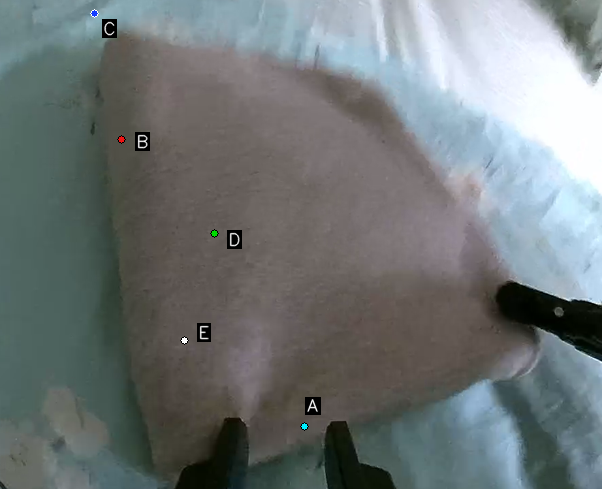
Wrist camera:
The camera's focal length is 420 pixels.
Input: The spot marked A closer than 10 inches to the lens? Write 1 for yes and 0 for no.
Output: 1
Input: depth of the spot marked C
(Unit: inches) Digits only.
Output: 14.5
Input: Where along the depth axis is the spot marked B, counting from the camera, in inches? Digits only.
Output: 8.2
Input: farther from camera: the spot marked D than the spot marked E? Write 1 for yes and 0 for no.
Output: 1
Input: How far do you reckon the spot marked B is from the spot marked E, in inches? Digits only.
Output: 5.0
